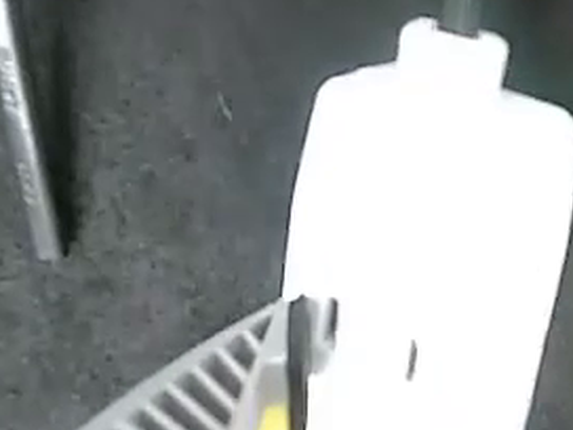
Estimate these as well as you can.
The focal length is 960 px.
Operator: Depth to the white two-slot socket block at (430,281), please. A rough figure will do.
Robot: That's 4 in.
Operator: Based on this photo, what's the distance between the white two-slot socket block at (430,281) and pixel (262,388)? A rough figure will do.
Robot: Somewhere around 1 in.
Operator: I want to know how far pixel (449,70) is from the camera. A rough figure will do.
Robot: The depth is 4 in.
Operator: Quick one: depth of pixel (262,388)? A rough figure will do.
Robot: It's 4 in away.
